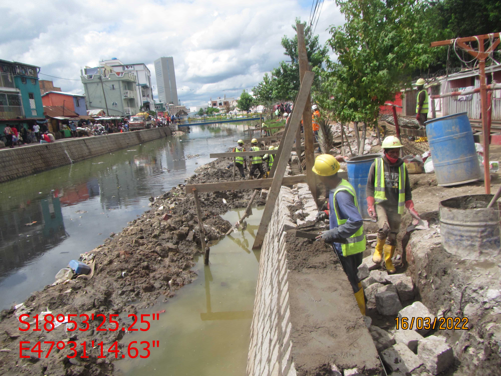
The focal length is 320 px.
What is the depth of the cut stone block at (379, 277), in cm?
413.7
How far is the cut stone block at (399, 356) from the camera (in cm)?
271.9
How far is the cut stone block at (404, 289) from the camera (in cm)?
377.9
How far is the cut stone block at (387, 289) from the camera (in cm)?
381.1
